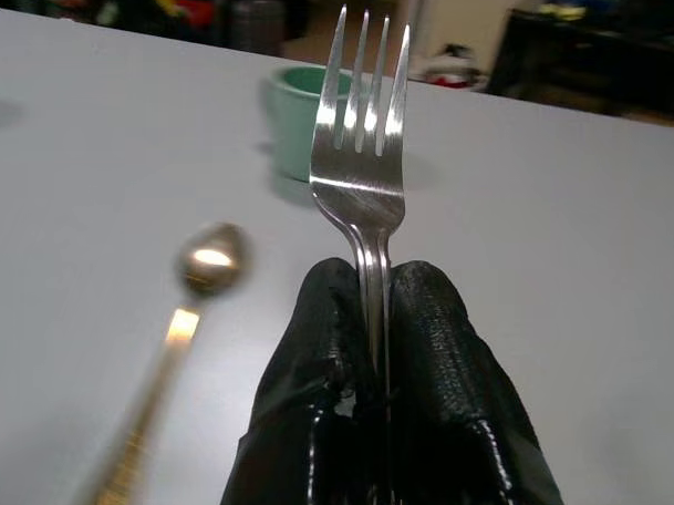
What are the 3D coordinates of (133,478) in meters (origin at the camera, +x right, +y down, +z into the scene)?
(-0.080, 0.089, 0.176)

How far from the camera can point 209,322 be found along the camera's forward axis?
24.2 centimetres

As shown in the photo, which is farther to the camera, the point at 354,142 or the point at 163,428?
the point at 163,428

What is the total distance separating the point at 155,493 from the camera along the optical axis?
0.173 metres

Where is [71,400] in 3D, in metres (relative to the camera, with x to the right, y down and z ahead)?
(-0.117, 0.065, 0.198)

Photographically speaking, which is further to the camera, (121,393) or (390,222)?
(121,393)

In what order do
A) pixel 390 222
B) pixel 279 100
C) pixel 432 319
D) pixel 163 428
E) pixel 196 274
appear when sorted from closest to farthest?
pixel 432 319 → pixel 390 222 → pixel 163 428 → pixel 196 274 → pixel 279 100

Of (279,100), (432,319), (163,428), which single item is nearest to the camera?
(432,319)

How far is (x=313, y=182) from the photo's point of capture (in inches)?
4.56

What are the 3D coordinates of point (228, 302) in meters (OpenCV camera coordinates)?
(-0.062, 0.029, 0.255)

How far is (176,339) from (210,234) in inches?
2.99

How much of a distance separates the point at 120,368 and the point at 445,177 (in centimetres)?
31.2

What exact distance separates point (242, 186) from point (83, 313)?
0.159 m

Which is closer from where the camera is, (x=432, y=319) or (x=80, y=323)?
(x=432, y=319)

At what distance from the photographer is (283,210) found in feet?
1.104

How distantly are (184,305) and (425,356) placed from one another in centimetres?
20.8

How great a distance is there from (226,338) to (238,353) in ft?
0.040

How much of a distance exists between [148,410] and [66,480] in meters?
0.037

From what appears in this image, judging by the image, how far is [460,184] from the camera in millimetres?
409

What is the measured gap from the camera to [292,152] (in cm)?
36.3

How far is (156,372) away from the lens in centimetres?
21.4

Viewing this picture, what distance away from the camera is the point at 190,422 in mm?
197

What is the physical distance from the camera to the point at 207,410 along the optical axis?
20.2 cm
